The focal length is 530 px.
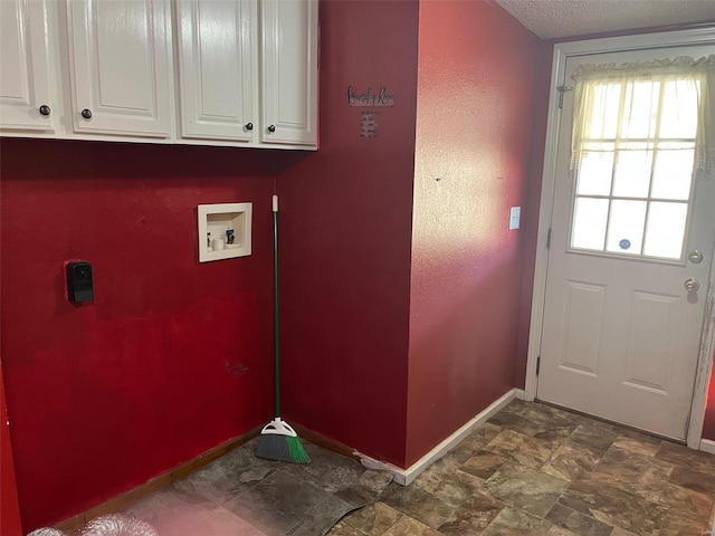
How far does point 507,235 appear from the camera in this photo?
3.01 m

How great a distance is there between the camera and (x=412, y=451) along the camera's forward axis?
246 centimetres

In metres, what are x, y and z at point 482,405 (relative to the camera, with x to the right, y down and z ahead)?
(0.71, 0.78, 3.02)

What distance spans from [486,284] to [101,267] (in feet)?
6.13

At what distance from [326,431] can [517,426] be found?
111cm

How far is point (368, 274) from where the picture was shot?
7.85ft

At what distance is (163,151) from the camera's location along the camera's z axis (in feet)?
7.02

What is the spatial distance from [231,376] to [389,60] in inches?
64.0

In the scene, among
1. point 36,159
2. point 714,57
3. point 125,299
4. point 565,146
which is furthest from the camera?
point 565,146

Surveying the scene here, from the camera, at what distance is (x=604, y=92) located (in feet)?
9.29

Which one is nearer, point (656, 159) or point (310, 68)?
point (310, 68)

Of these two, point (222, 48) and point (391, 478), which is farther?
point (391, 478)

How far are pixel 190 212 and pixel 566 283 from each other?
7.02 ft

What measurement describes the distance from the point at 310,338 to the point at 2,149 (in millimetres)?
1517

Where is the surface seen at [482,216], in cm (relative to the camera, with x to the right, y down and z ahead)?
(64, -27, 272)

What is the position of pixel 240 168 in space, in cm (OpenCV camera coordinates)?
(-54, -46, 245)

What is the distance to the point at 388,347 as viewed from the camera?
2385mm

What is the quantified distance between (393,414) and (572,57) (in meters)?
2.15

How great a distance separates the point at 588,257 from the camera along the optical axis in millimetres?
3021

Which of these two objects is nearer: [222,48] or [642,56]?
[222,48]

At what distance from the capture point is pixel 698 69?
2582 millimetres

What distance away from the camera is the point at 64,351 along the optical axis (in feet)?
6.40

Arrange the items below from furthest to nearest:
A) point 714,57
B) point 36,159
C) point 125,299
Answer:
point 714,57, point 125,299, point 36,159
